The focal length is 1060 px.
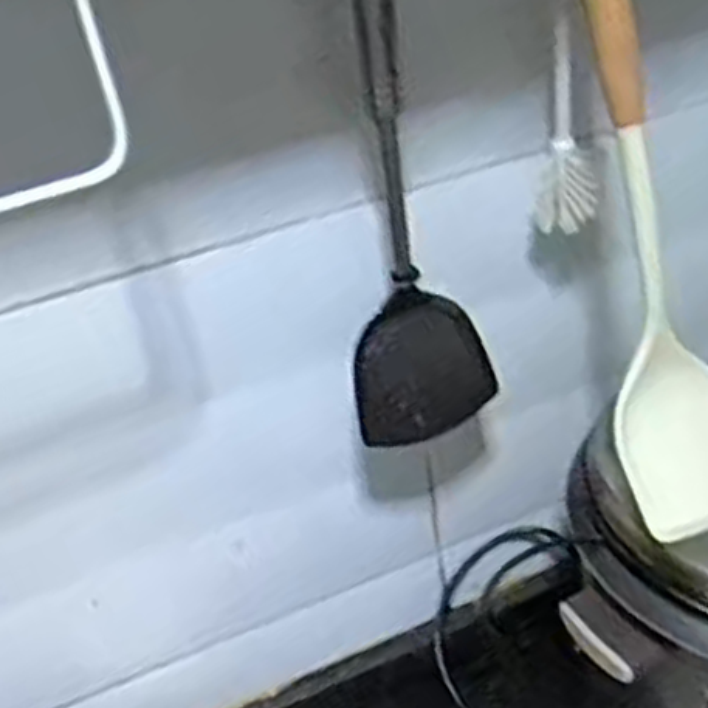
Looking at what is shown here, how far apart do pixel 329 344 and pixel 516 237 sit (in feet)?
0.491

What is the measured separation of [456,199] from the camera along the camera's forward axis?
0.731 meters

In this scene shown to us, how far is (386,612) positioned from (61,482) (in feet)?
0.947

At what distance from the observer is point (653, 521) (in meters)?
0.598

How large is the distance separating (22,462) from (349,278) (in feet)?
0.757

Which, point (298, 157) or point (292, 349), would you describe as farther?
point (292, 349)

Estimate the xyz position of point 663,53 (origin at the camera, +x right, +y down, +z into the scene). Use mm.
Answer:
(288, -279, 975)

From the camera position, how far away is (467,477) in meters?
0.800

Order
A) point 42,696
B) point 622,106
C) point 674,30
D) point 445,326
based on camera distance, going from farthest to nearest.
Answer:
point 674,30
point 42,696
point 445,326
point 622,106

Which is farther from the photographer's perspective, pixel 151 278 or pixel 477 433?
pixel 477 433

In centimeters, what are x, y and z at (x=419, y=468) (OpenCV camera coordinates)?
(4.8, 8.4, 77.6)

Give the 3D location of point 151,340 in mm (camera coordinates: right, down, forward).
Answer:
(-119, -8, 630)

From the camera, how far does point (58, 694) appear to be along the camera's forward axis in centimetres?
73.8

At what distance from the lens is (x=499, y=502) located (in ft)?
2.654

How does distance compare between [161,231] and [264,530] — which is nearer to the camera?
[161,231]

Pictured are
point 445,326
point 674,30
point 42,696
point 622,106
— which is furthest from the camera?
point 674,30

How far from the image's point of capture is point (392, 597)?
0.824 m

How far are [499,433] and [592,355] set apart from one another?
9.2 cm

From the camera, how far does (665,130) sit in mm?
1010

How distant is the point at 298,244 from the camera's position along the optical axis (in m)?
0.633

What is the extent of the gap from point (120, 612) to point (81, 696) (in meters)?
0.069

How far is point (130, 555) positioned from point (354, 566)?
17.2cm

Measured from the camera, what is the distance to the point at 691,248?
105.4 centimetres
